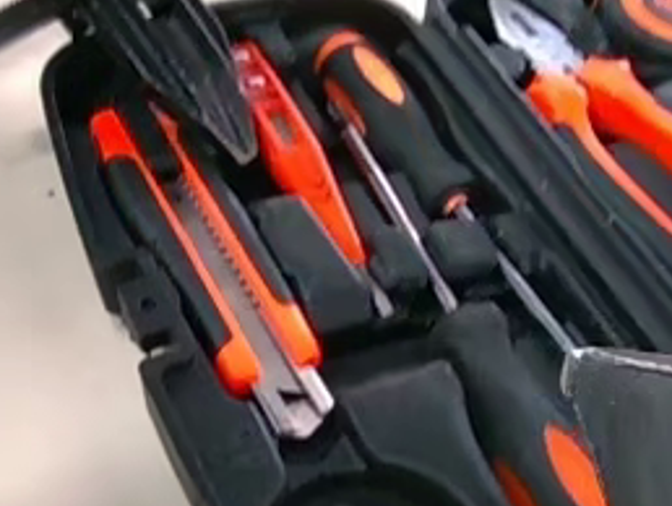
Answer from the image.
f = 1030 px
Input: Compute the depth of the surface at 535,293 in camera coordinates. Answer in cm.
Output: 31.8 cm
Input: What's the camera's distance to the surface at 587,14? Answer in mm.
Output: 410 mm
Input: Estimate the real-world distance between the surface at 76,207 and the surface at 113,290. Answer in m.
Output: 0.029 m
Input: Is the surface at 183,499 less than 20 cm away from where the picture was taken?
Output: no
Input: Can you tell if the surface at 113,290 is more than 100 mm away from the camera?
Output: yes
